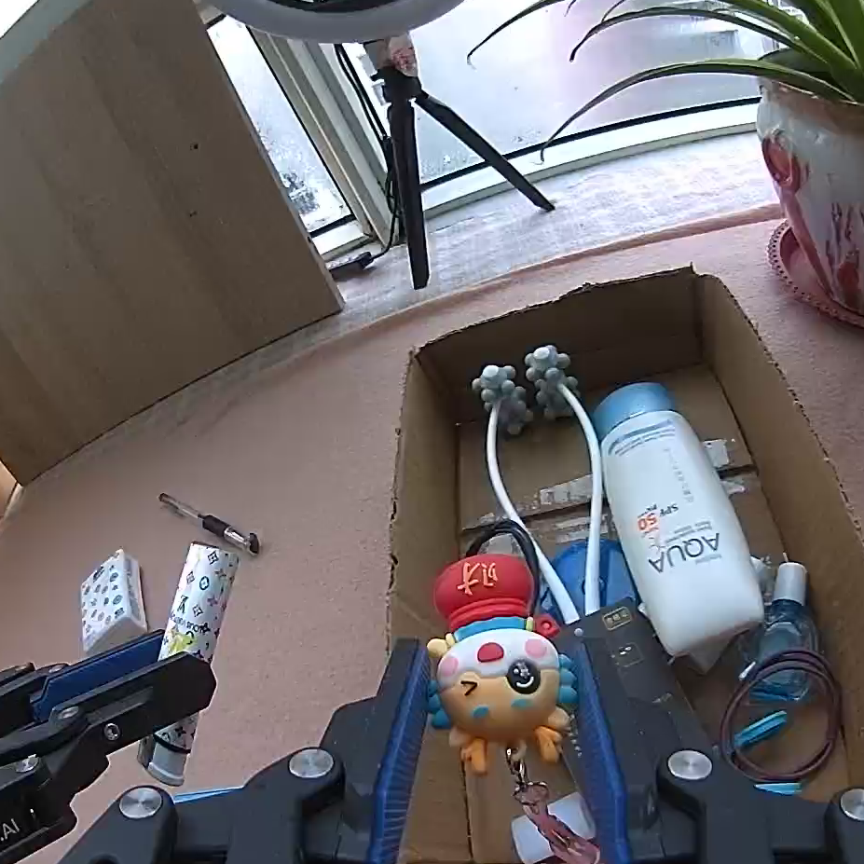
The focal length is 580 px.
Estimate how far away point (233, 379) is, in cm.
49.5
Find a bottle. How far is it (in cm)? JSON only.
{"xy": [679, 530], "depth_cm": 20.2}
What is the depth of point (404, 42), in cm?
32.8
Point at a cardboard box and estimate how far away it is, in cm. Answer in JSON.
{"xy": [679, 329], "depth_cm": 29.3}
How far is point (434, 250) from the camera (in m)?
0.504
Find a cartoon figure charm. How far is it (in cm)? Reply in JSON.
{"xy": [503, 686], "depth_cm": 10.3}
